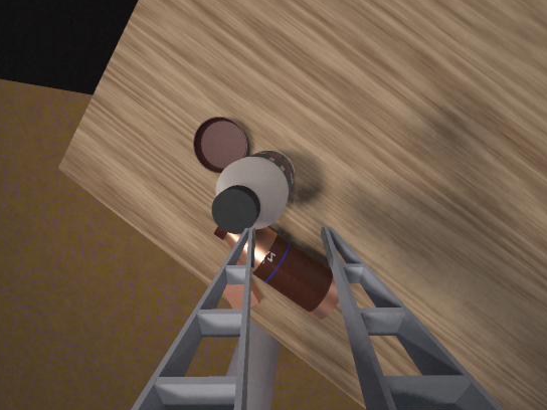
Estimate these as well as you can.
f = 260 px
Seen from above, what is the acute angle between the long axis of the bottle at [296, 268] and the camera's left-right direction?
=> about 33°
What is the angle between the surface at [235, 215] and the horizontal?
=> about 0°
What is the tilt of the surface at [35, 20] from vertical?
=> about 0°
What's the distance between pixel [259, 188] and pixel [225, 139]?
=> about 5.9 inches
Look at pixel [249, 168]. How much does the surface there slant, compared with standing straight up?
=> about 28°
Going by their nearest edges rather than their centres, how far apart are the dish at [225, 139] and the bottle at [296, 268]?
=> about 1.9 inches
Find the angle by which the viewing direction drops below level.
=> about 73°
